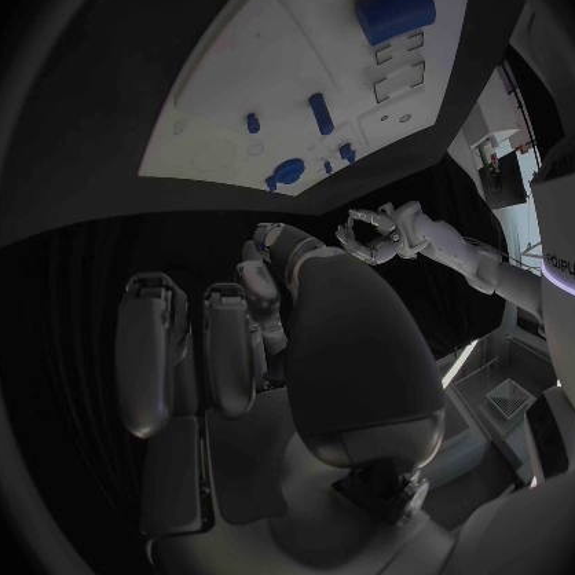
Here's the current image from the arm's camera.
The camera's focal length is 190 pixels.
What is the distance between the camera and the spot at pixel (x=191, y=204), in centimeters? 31.0 cm.
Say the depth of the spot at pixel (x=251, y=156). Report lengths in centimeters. 24.5 cm.
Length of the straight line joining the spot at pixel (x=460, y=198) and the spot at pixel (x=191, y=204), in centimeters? 160.4 cm.
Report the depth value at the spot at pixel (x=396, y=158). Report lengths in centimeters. 42.8 cm.
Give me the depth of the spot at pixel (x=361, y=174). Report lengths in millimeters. 480 mm.
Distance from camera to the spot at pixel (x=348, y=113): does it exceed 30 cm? No.
